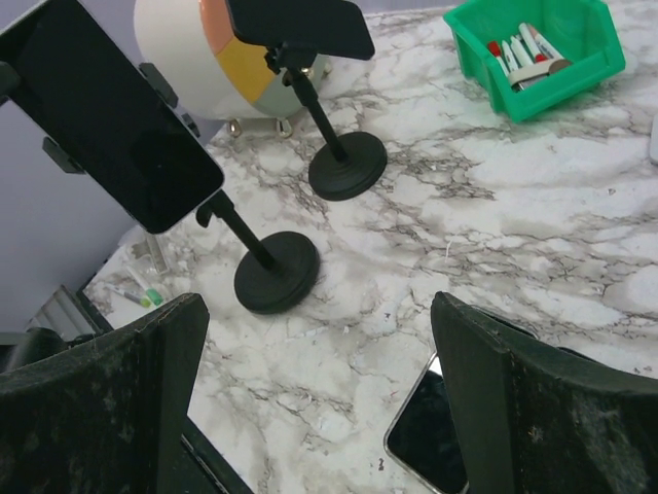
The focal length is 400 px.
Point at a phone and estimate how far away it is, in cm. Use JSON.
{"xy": [80, 90], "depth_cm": 24.8}
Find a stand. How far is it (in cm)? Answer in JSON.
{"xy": [278, 272], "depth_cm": 47.3}
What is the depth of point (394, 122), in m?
0.564
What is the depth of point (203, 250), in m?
0.599
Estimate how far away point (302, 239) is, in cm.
49.4
